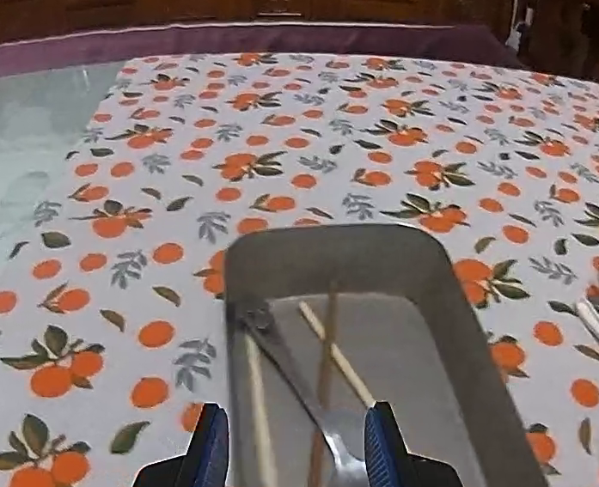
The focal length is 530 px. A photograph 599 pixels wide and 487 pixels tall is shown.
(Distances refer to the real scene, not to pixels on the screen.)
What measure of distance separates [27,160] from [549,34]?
1006 mm

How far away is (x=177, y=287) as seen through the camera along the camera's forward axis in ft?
1.091

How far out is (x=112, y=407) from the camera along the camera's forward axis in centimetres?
25.9

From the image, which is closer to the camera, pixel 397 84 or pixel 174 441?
pixel 174 441

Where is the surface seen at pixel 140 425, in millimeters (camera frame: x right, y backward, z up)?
(-82, -252, -93)

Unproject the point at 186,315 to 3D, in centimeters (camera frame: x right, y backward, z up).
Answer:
(-6.8, -31.3, -4.3)

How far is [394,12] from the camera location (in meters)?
1.227

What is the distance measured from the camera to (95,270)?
1.125ft

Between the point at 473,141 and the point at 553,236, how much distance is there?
0.510 feet

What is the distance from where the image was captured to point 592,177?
0.470 metres

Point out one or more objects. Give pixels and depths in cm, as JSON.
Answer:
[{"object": "long grey metal tray", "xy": [480, 356], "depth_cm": 24.1}]

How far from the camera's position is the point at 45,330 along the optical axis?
299mm

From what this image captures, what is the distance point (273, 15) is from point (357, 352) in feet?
3.707

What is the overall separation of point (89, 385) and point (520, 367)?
248 millimetres

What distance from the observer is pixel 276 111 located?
0.539 m

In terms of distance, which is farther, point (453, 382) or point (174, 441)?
point (453, 382)

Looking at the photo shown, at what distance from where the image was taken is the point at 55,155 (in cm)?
47.0

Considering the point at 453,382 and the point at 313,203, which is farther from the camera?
the point at 313,203
